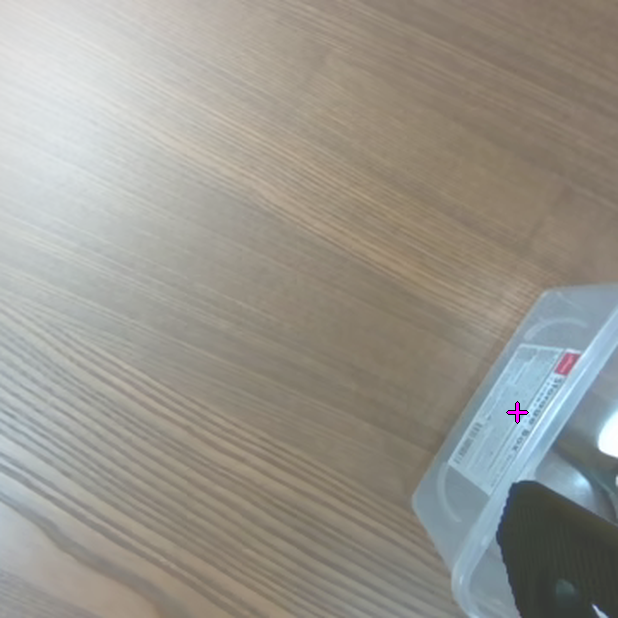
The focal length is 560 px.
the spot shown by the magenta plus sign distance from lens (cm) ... 27.6
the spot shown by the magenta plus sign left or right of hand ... right
